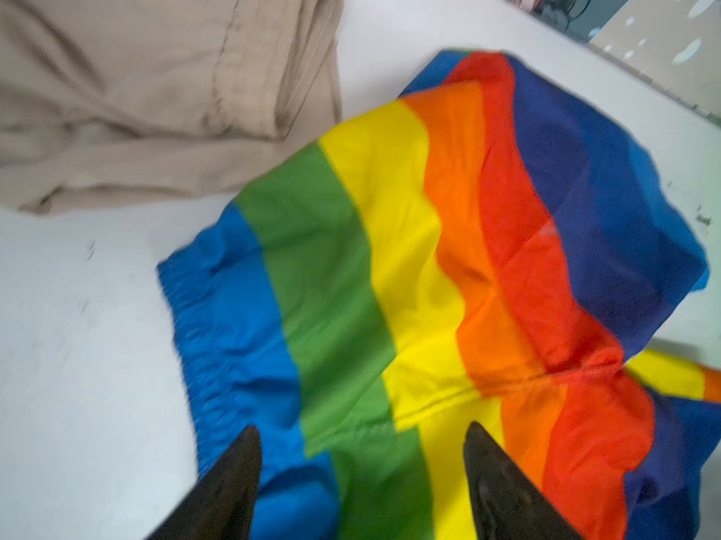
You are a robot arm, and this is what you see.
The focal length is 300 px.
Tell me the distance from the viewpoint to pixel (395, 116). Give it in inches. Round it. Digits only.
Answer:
9
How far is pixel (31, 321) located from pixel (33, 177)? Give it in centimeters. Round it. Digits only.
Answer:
8
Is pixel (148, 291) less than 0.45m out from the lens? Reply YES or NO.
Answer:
YES
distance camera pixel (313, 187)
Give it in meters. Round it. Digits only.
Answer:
0.20
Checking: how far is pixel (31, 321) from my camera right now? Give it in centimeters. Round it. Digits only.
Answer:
19
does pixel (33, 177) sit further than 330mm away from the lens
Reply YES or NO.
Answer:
NO
